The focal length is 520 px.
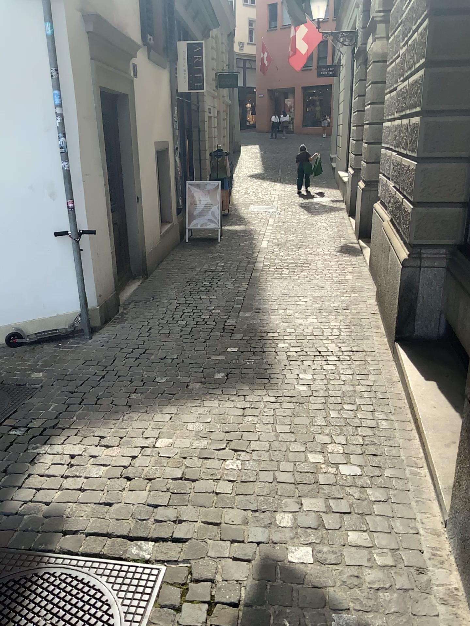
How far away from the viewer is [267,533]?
2.22 meters

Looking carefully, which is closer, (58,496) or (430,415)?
(58,496)

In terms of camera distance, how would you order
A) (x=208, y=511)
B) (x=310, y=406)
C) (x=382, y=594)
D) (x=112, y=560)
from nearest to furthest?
(x=382, y=594)
(x=112, y=560)
(x=208, y=511)
(x=310, y=406)

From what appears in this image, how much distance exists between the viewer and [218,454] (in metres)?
2.83

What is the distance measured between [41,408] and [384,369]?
2.48 meters

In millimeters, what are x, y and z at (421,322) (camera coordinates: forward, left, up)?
(4172, -1500, -134)

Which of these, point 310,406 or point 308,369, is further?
point 308,369

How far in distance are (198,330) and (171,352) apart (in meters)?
0.57

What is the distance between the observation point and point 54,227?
4469 mm

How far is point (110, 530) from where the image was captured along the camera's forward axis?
2230 millimetres

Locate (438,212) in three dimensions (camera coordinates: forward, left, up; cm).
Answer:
(388, -152, 70)

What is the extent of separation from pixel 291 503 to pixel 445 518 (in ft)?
2.22

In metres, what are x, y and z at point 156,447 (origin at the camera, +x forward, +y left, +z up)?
(2.90, 0.43, -0.79)

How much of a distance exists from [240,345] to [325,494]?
2.15m

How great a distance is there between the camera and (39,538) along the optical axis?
2.19 meters

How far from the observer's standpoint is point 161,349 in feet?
14.5

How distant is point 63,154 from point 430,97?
2.94 m

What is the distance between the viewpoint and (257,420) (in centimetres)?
322

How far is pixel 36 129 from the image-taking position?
4.20 m

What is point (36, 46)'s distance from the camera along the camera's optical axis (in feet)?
13.4

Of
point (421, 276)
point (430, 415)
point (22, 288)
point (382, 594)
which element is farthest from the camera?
point (22, 288)

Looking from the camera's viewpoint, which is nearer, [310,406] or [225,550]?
[225,550]

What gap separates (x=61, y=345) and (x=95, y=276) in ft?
2.46
